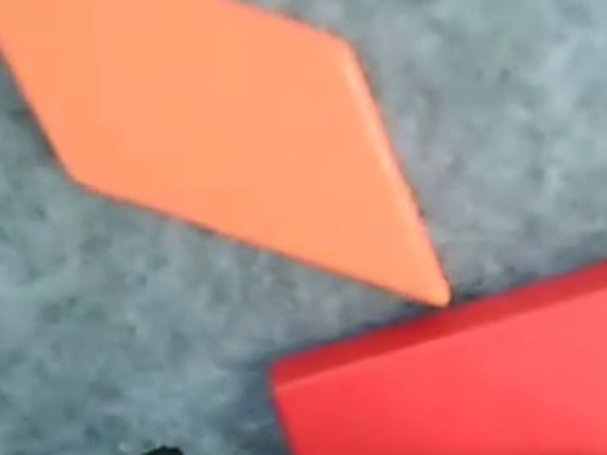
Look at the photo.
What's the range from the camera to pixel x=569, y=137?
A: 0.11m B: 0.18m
A
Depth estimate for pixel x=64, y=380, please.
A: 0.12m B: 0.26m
A
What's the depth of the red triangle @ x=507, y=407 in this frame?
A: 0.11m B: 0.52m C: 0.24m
A
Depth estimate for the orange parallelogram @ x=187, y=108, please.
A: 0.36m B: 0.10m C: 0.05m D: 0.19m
B
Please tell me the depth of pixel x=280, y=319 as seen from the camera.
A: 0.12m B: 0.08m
A
